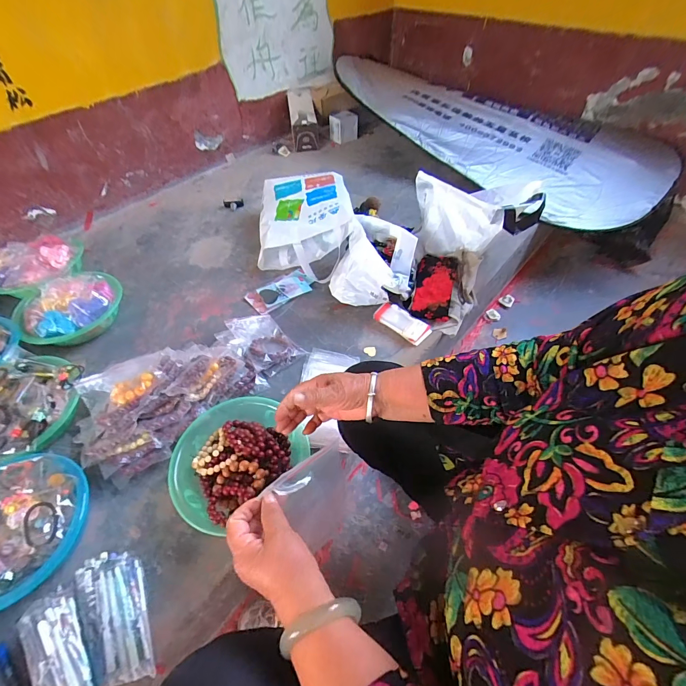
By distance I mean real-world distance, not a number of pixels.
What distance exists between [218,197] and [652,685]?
1.520 m

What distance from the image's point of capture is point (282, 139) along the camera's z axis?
62.40 inches

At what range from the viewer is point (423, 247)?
98.1cm

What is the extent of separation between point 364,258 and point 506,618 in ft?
2.494

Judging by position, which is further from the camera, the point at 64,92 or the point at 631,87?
the point at 631,87

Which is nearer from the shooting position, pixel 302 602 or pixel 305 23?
pixel 302 602

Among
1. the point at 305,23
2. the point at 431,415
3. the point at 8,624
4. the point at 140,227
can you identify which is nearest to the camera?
the point at 431,415

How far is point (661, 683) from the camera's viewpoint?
0.143 m

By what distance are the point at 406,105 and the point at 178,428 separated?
150.5cm

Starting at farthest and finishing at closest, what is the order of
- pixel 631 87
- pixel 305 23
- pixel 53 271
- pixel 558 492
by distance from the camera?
pixel 305 23 > pixel 631 87 > pixel 53 271 > pixel 558 492

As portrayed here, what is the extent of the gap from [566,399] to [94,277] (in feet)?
3.464

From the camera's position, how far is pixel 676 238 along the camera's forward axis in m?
1.643

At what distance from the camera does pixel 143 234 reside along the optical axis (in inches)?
45.96

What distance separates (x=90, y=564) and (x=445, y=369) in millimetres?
612

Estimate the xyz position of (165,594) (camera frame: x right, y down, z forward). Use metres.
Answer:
(-0.280, 0.397, 0.552)

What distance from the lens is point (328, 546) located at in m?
0.746

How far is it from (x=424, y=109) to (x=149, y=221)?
3.857 ft

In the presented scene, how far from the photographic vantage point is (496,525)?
25.8cm

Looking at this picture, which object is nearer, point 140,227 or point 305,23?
point 140,227

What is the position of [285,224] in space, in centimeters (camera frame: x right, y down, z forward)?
(-16.7, -34.7, 102.1)

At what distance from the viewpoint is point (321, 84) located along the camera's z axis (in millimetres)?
1580

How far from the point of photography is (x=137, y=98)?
1.181 m

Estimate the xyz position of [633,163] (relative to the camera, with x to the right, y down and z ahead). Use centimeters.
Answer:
(108.0, -66.8, 129.9)
